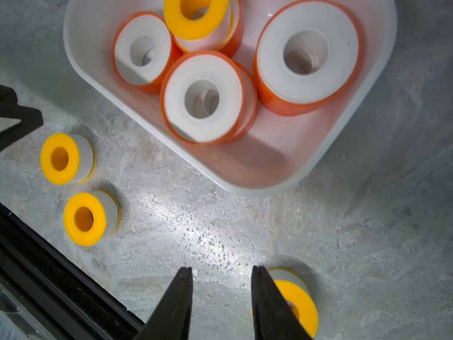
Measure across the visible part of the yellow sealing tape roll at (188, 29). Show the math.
Actual size: about 5.2 cm
Opposite edges: (164, 20), (222, 20)
Size in pixels = 222 - 164 = 58 px
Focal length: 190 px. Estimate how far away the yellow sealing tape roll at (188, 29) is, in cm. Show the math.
Depth = focal length * actual size / size in pixels = 190 * 5.2 / 58 = 17.0 cm
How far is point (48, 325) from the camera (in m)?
0.259
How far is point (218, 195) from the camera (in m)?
0.207
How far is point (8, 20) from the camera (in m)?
0.274
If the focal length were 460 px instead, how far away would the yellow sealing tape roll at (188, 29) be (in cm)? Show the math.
Depth = focal length * actual size / size in pixels = 460 * 5.2 / 58 = 41.2 cm
